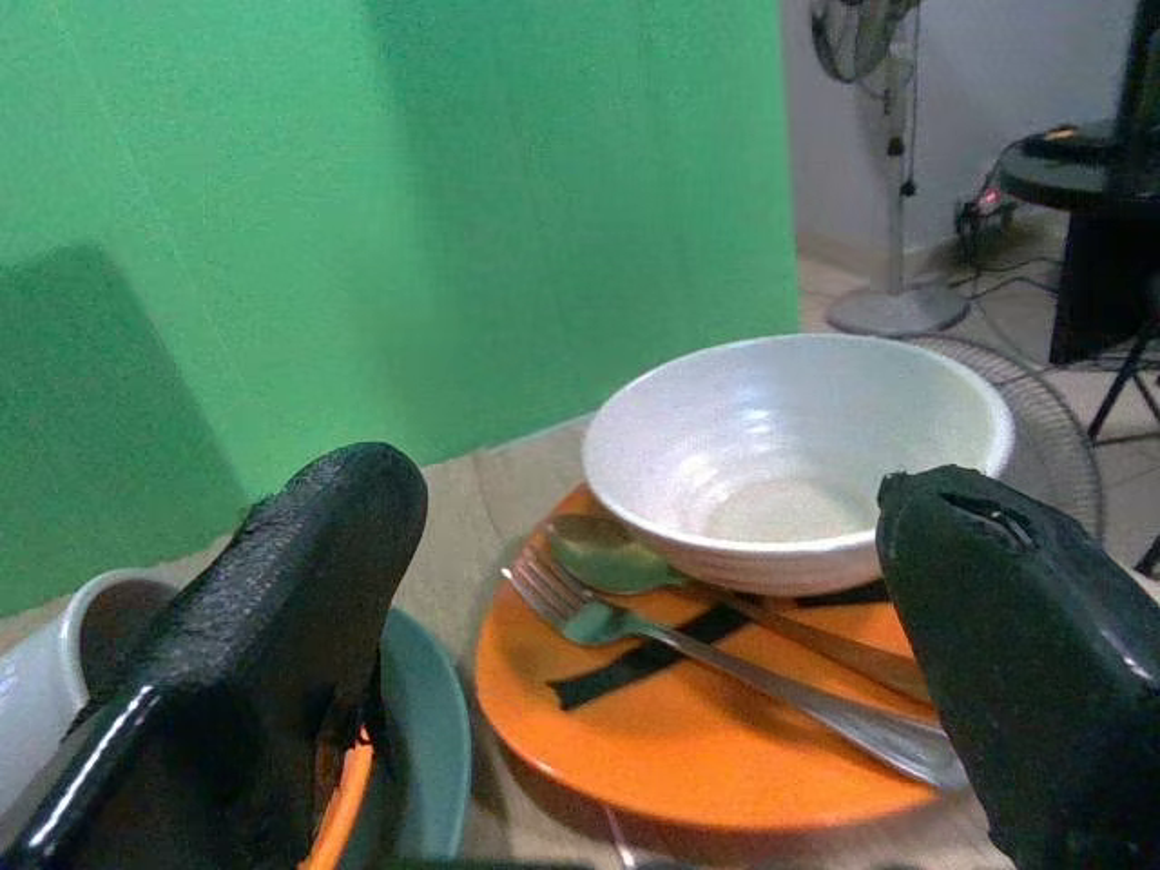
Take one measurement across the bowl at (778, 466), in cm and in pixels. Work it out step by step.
Physical span ≈ 14.5 cm
Opposite edges: (588, 482), (1012, 447)
Apparent span = sqrt((1012 - 588)^2 + (482 - 447)^2) = 425 px
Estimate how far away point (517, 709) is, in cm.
26.9
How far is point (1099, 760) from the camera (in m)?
0.061
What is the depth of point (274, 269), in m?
0.382
